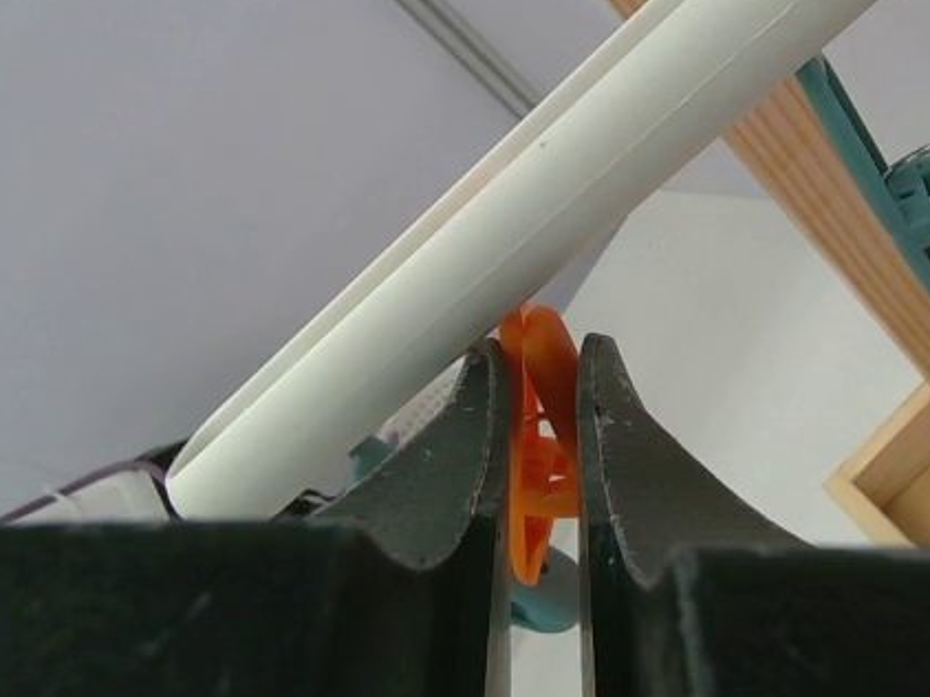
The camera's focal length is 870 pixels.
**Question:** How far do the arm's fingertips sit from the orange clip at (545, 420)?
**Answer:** 1.4 cm from the fingertips.

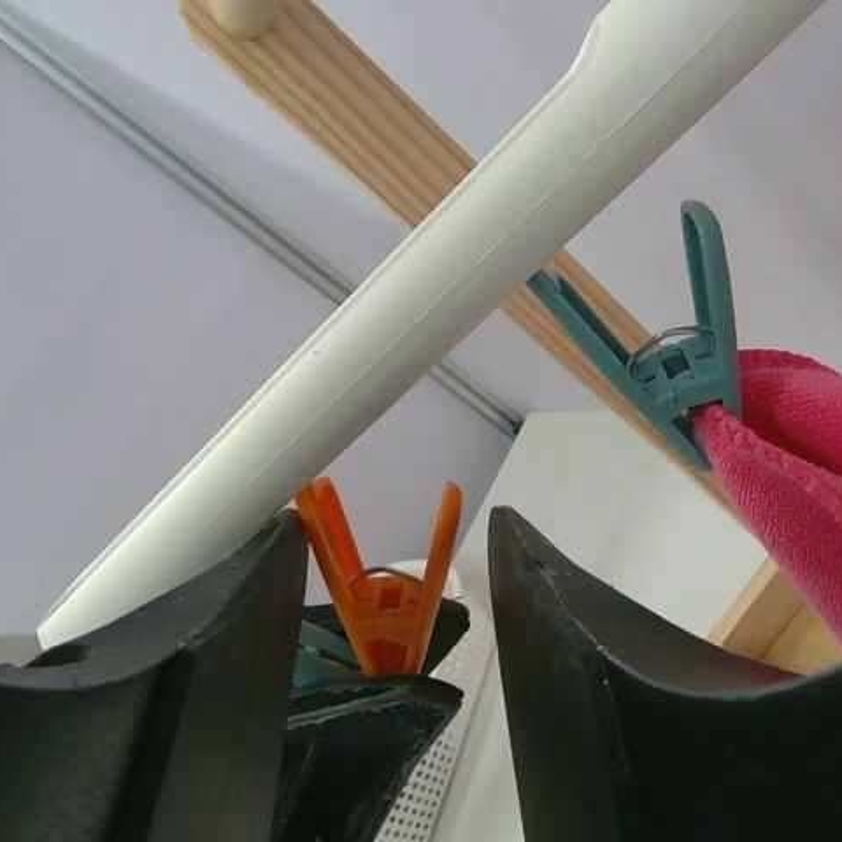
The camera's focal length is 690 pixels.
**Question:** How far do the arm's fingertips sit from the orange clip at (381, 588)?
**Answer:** 1.8 cm from the fingertips.

